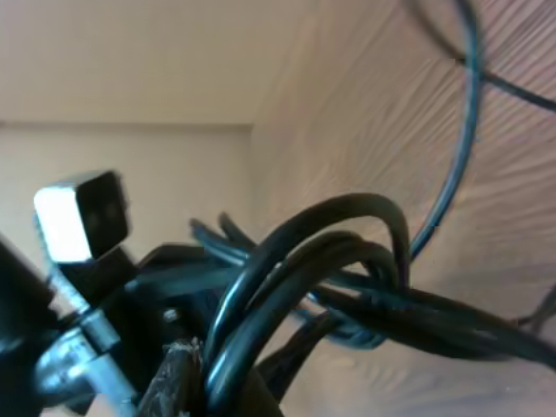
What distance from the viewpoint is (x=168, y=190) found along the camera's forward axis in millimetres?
1074

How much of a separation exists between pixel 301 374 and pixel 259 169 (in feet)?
1.564

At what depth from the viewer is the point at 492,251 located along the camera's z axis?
0.357m

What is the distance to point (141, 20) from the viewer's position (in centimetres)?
65.8

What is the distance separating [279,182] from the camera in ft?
2.959

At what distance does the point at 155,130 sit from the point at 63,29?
0.462 m

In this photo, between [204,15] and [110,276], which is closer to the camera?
[110,276]

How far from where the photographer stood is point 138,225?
103.0 centimetres

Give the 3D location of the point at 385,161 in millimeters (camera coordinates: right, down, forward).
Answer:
(119, -53, 501)

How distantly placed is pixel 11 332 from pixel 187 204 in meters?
0.851

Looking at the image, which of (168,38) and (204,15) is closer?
(204,15)

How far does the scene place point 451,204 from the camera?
0.398 metres

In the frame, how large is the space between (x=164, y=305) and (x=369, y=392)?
0.431 m

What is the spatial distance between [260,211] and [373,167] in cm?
56.3

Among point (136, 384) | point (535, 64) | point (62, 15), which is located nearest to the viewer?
point (136, 384)

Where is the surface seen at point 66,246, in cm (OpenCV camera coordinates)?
(-11.0, 2.0, 20.9)

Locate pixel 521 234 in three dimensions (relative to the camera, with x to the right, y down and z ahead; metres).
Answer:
(0.174, 0.019, 0.331)

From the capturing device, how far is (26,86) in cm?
79.3

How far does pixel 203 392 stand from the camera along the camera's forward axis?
71mm

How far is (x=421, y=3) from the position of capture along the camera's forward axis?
423 millimetres

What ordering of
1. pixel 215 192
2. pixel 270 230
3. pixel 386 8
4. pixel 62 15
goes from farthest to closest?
pixel 215 192 > pixel 270 230 > pixel 62 15 > pixel 386 8

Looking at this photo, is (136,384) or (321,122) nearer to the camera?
(136,384)

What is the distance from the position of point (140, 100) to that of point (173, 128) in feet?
0.729
